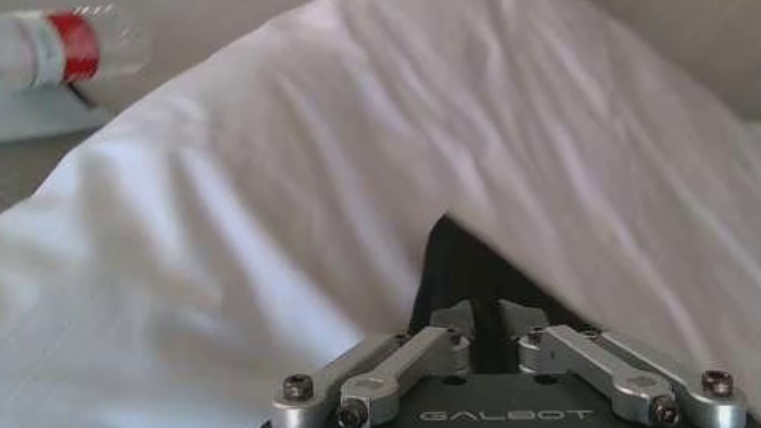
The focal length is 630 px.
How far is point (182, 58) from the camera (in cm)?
71.2
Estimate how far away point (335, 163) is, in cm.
39.2
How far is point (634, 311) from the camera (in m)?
0.49
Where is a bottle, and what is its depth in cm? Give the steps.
Pixel: (39, 48)
Edge pixels: (39, 12), (47, 85)
Apparent size = √((47 − 39)² + (85 − 12)²) = 73 px
Real size ≈ 6.0 cm
Depth = focal length × real size ÷ apparent size = 630 × 6.0 ÷ 73 = 51.8 cm
